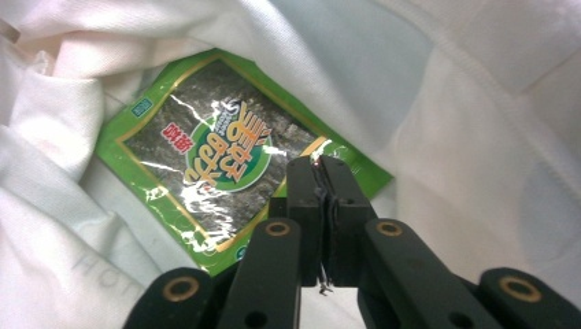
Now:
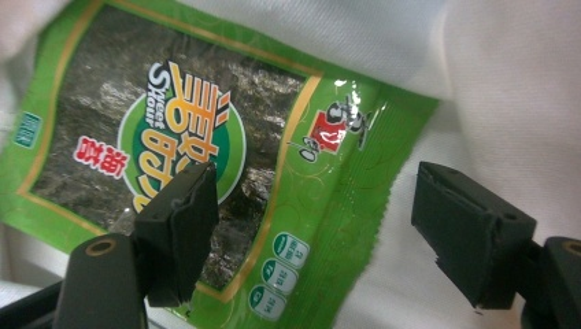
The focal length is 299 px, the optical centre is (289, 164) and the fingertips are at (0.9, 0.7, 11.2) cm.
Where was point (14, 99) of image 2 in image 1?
[138, 88]
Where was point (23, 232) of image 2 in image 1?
[106, 163]
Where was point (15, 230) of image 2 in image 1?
[98, 161]
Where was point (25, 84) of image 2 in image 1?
[149, 83]
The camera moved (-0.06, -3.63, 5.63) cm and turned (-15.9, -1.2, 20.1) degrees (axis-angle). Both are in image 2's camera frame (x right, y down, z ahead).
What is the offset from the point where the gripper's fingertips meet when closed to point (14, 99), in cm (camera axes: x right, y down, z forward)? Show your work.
Match in image 1: (138, 88)
Lens distortion: small
Corrected for the turn = (138, 88) rotated by (15.9, 1.2, -20.1) degrees = (99, 57)
Disparity in x = 99 - 14 = 85 px
Pixels from centre = 99 - 289 = -190 px
Depth = (focal length × move right - pixels from centre × move ahead) / disparity = (299 × (-0.06) - (-190) × 5.63) / 85 = (-17.94 - (-1069.7)) / 85 = 1051.76 / 85 = 12.4 cm
Right of the camera = (x - centre x) × depth / focal length = (14 - 289) × 12.4 / 299 = -11.4 cm
Down from the camera = (y - centre y) × depth / focal length = (99 - 164) × 12.4 / 299 = -2.7 cm
Offset = (right, down, depth) - fingertips = (-11.4, -2.7, 12.4) - (0.9, 0.7, 11.2) = (-12.3, -3.4, 1.2) cm
Is that point where the fingertips would close? no
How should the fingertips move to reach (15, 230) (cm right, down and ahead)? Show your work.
Match in image 1: (98, 161)
Lens distortion: small
Corrected for the turn = (98, 161) rotated by (15.9, 1.2, -20.1) degrees = (101, 144)
Disparity in x = 101 - 15 = 86 px
Pixels from centre = 101 - 289 = -188 px
Depth = (focal length × move right - pixels from centre × move ahead) / disparity = (299 × (-0.06) - (-188) × 5.63) / 86 = (-17.94 - (-1058.44)) / 86 = 1040.5 / 86 = 12.1 cm
Right of the camera = (x - centre x) × depth / focal length = (15 - 289) × 12.1 / 299 = -11.1 cm
Down from the camera = (y - centre y) × depth / focal length = (230 - 164) × 12.1 / 299 = 2.7 cm
Offset = (right, down, depth) - fingertips = (-11.1, 2.7, 12.1) - (0.9, 0.7, 11.2) = (-12.0, 2.0, 0.9) cm
Is that point where the fingertips would close? no
